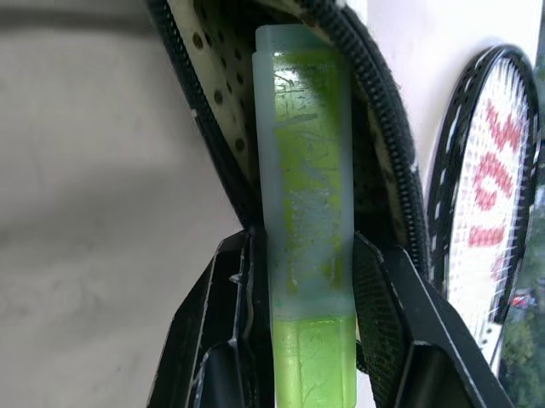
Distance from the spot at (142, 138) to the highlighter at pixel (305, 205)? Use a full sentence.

The actual distance between the highlighter at pixel (305, 205) and the spot at (142, 138) is close to 6.6 cm.

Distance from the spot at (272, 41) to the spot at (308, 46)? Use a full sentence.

The actual distance between the spot at (308, 46) and the spot at (272, 41) is close to 0.9 cm.

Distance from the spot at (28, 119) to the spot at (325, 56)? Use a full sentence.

The actual distance between the spot at (325, 56) and the spot at (28, 119) is close to 8.5 cm.

